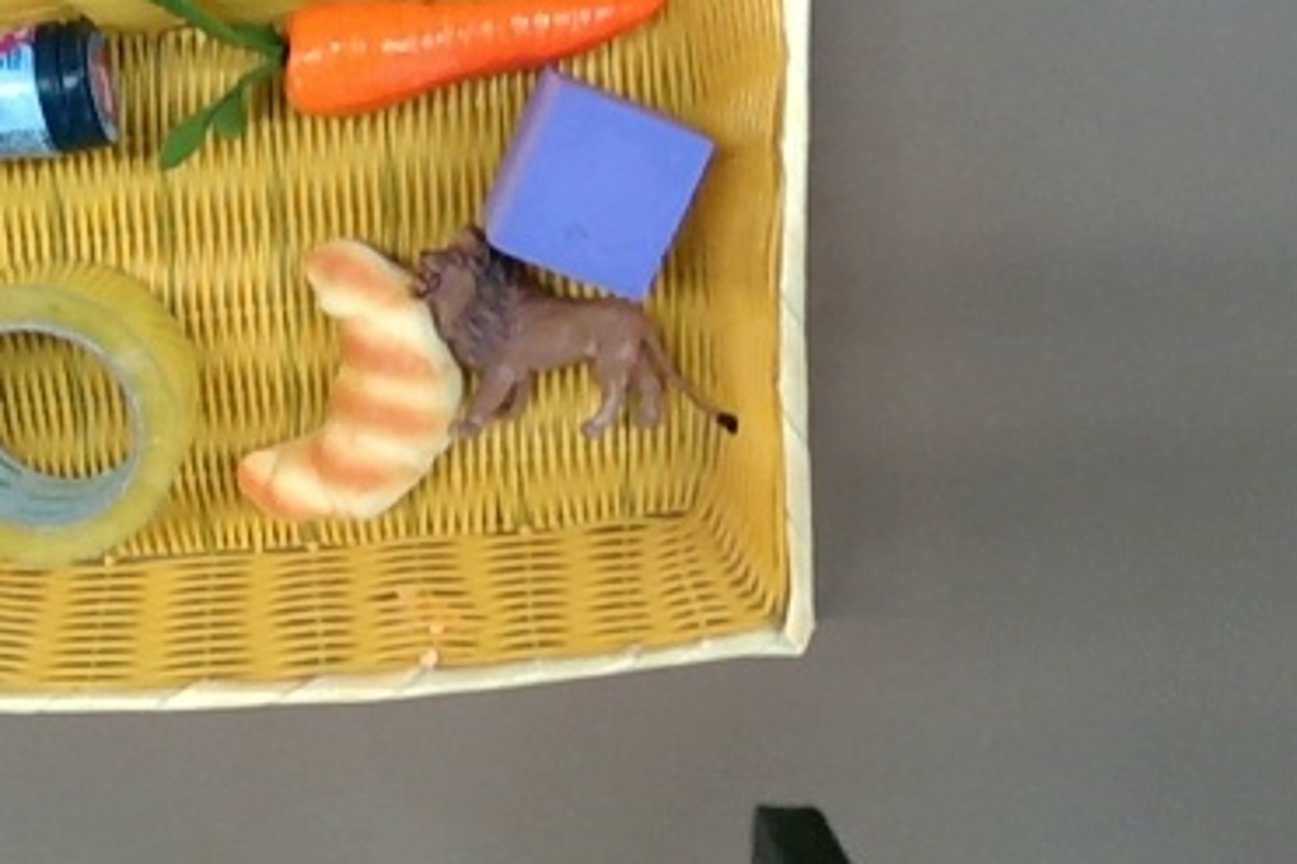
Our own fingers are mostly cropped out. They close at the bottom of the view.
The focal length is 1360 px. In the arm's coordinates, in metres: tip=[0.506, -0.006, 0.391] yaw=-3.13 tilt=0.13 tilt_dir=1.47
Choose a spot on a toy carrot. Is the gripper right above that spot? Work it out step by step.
Toy carrot: at (351, 57)
Where the gripper would land: (431, 268)
Gap right in the picture ≈ -0.027 m
Gap up in the picture ≈ 0.078 m
Picture right, in the arm's axes = (cos(yaw), sin(yaw)) = (cos(-3.13), sin(-3.13)) = (-1.000, -0.012)
Picture up, in the arm's axes = (-sin(yaw), cos(yaw)) = (0.012, -1.000)
Move = gap right · picture right + gap up · picture up = -0.027 · (-1.000, -0.012) + 0.078 · (0.012, -1.000) = (0.028, -0.078) m
Goal = tip + move = (0.506, -0.006) + (0.028, -0.078) = (0.534, -0.084) m
Distance to move = √(0.028² + (-0.078)²) = 0.083 m
Lined up (within 0.02 m)? 0.083 ≥ 0.02, so no
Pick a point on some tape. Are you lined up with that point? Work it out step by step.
Tape: at (22, 515)
Where the gripper would land: (431, 268)
Gap right in the picture ≈ -0.160 m
Gap up in the picture ≈ -0.093 m
Picture right, in the arm's axes = (cos(yaw), sin(yaw)) = (cos(-3.13), sin(-3.13)) = (-1.000, -0.012)
Picture up, in the arm's axes = (-sin(yaw), cos(yaw)) = (0.012, -1.000)
Move = gap right · picture right + gap up · picture up = -0.160 · (-1.000, -0.012) + (-0.093) · (0.012, -1.000) = (0.159, 0.095) m
Goal = tip + move = (0.506, -0.006) + (0.159, 0.095) = (0.665, 0.089) m
Distance to move = √(0.159² + 0.095²) = 0.185 m
Lined up (within 0.02 m)? 0.185 ≥ 0.02, so no
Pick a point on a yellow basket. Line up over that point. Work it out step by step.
Yellow basket: at (554, 550)
Where the gripper would land: (431, 268)
Gap right in the picture ≈ 0.048 m
Gap up in the picture ≈ -0.122 m
Picture right, in the arm's axes = (cos(yaw), sin(yaw)) = (cos(-3.13), sin(-3.13)) = (-1.000, -0.012)
Picture up, in the arm's axes = (-sin(yaw), cos(yaw)) = (0.012, -1.000)
Move = gap right · picture right + gap up · picture up = 0.048 · (-1.000, -0.012) + (-0.122) · (0.012, -1.000) = (-0.049, 0.121) m
Goal = tip + move = (0.506, -0.006) + (-0.049, 0.121) = (0.457, 0.115) m
Distance to move = √((-0.049)² + 0.121²) = 0.131 m
Lined up before moving (within 0.02 m)? 0.131 ≥ 0.02, so no
